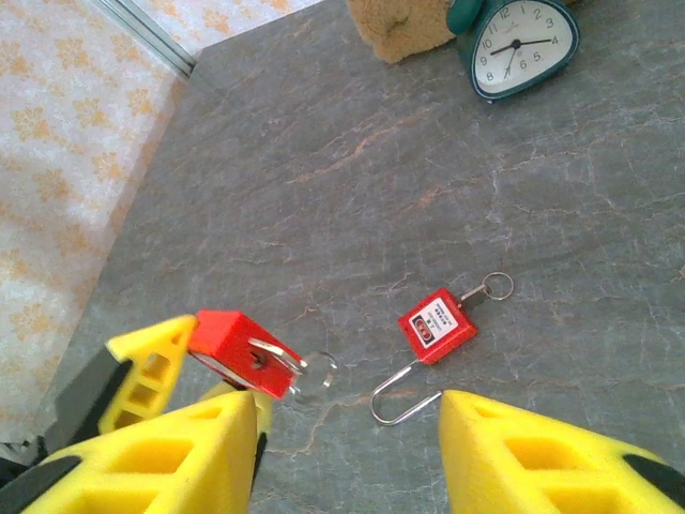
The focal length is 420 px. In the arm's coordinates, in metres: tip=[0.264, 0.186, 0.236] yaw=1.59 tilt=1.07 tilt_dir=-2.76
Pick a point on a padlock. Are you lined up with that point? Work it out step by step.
Padlock: at (436, 327)
Spot straight below the gripper: (543, 456)
Error right in the picture: about -0.050 m
Error up in the picture: about 0.086 m
Picture right, in the arm's axes = (cos(yaw), sin(yaw)) = (cos(1.59), sin(1.59)) = (-0.019, 1.000)
Picture up, in the arm's axes = (-sin(yaw), cos(yaw)) = (-1.000, -0.019)
Move = error right * picture right + error up * picture up = -0.050 * (-0.019, 1.000) + 0.086 * (-1.000, -0.019) = (-0.085, -0.052) m
New position = tip + move = (0.264, 0.186) + (-0.085, -0.052) = (0.179, 0.134) m
Length of the move = sqrt((-0.085)^2 + (-0.052)^2) = 0.100 m
Lined up (within 0.02 m)? 0.100 >= 0.02, so no
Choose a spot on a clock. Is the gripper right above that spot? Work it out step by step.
Clock: at (512, 42)
Spot straight below the gripper: (543, 456)
Error right in the picture: about 0.052 m, ignoring height (the point only appears left of the landing spot because of the viewpoint)
Error up in the picture: about 0.294 m
Picture right, in the arm's axes = (cos(yaw), sin(yaw)) = (cos(1.59), sin(1.59)) = (-0.019, 1.000)
Picture up, in the arm's axes = (-sin(yaw), cos(yaw)) = (-1.000, -0.019)
Move = error right * picture right + error up * picture up = 0.052 * (-0.019, 1.000) + 0.294 * (-1.000, -0.019) = (-0.295, 0.046) m
New position = tip + move = (0.264, 0.186) + (-0.295, 0.046) = (-0.031, 0.232) m
Length of the move = sqrt((-0.295)^2 + 0.046^2) = 0.299 m
Lined up (within 0.02 m)? 0.299 >= 0.02, so no
